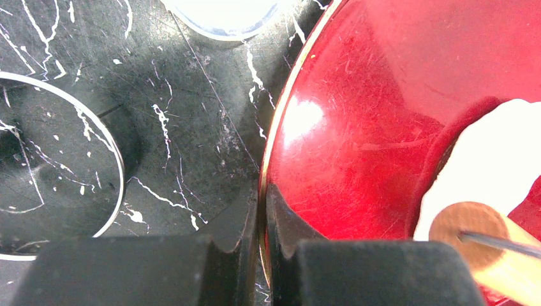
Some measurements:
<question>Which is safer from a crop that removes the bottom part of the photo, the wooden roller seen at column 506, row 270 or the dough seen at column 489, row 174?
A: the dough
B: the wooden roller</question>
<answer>A</answer>
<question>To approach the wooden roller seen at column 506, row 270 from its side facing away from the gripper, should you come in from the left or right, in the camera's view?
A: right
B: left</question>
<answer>A</answer>
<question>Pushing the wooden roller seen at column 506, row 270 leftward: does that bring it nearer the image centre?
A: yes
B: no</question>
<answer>A</answer>
